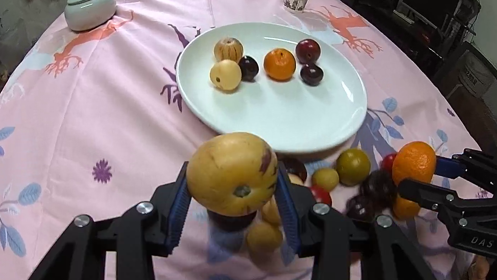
Question: Flicking between left and right images of a stereo camera here, which would appear to jump less: the round yellow-green fruit seen at <233, 171> or the smooth orange fruit seen at <278, 61>?
Answer: The smooth orange fruit

Question: If the image is revealed gradually from the bottom up, which of the smooth orange fruit seen at <278, 61> or the round yellow-green fruit seen at <233, 171> appears last?
Answer: The smooth orange fruit

